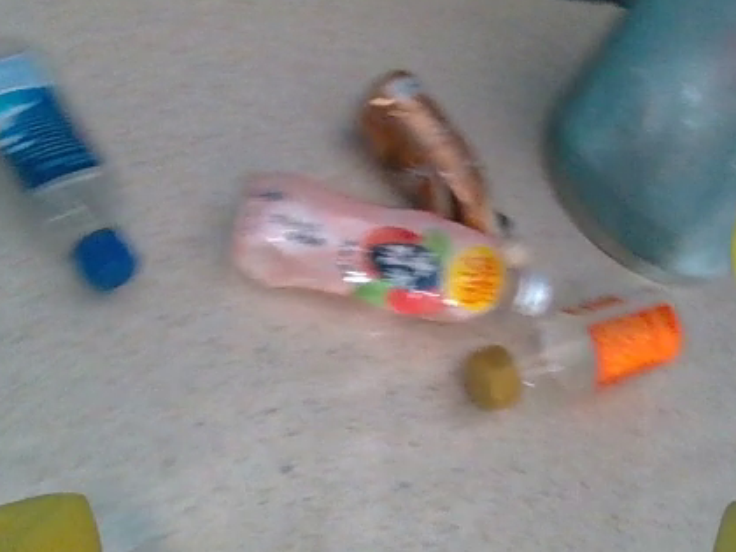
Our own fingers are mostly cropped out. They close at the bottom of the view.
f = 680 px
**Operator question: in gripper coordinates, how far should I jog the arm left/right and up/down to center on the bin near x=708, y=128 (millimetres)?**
199 millimetres to the right and 39 millimetres down

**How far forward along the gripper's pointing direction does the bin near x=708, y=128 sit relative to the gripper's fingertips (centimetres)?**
38.1 centimetres

